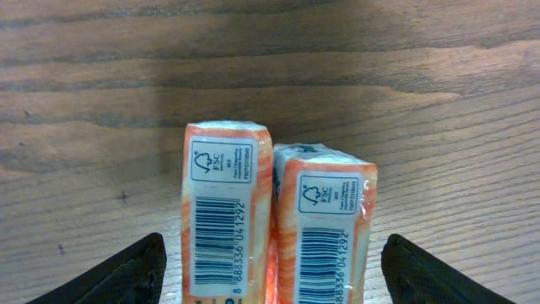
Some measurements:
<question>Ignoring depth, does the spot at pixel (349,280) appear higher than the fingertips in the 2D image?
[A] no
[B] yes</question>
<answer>A</answer>
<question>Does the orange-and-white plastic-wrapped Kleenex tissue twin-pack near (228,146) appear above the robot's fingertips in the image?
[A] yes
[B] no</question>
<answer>A</answer>
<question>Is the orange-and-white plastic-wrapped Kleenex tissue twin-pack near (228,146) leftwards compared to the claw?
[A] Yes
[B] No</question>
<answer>A</answer>
